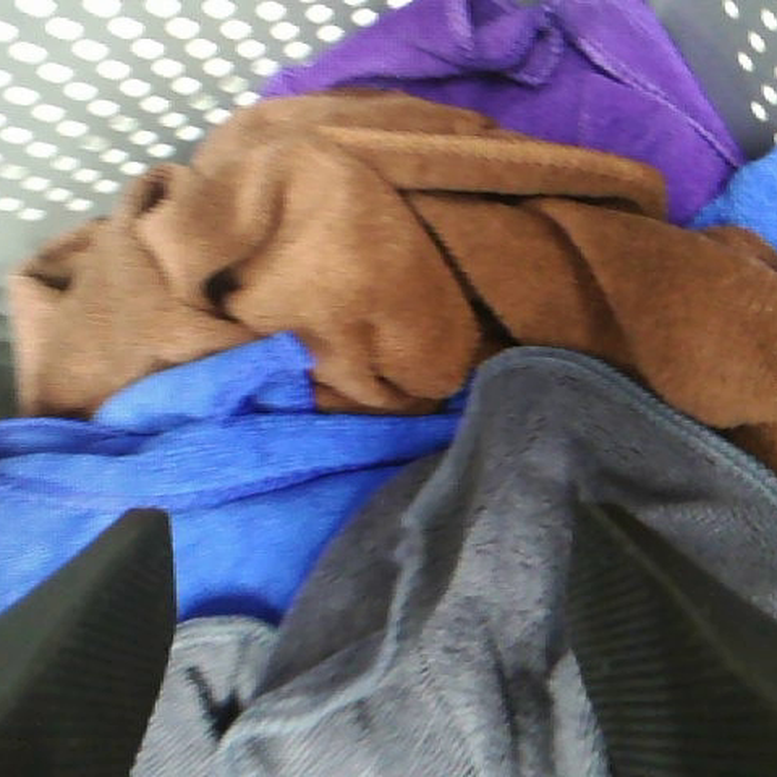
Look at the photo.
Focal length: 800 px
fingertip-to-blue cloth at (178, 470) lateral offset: left 4.4 centimeters
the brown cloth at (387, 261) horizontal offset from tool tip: right 0.6 centimeters
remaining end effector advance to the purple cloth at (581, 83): 13.6 centimeters
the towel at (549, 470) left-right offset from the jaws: right 4.7 centimeters
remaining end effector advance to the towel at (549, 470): 7.4 centimeters
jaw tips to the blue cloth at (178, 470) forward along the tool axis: 6.8 centimeters
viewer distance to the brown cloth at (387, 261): 18.4 centimeters
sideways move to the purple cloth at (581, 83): right 6.2 centimeters
